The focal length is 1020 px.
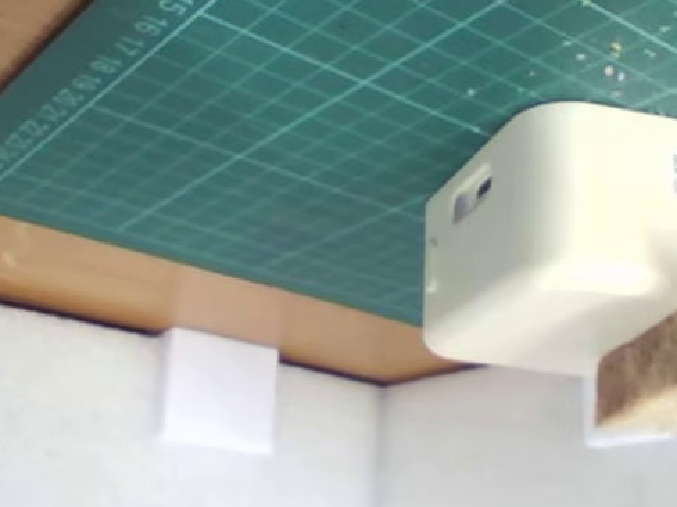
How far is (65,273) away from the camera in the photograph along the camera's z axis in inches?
20.29

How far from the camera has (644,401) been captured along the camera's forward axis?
13.25 inches

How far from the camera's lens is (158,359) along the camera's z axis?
60.1 centimetres

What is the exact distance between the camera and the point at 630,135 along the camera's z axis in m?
0.318

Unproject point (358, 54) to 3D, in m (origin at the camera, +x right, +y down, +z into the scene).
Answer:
(0.006, -0.057, 0.300)

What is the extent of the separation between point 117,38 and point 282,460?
39.2 cm

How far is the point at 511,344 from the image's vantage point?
36.6cm

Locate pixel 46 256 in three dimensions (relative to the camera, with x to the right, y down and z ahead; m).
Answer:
(-0.139, 0.002, 0.493)

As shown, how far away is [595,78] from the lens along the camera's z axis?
0.306 m

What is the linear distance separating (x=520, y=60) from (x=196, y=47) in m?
0.093

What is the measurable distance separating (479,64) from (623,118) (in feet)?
0.170

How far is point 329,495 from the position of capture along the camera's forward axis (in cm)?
65.9

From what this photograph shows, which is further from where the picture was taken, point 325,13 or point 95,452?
point 95,452

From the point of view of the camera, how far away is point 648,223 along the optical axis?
31.0 centimetres

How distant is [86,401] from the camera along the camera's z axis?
1.866 feet

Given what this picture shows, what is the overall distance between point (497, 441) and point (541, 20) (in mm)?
372

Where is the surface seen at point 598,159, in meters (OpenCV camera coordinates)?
(0.078, -0.028, 0.313)

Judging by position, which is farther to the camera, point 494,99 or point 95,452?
point 95,452

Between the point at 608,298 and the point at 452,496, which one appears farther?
the point at 452,496

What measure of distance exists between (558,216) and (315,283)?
206mm

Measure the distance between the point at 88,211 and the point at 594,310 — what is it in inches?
8.30
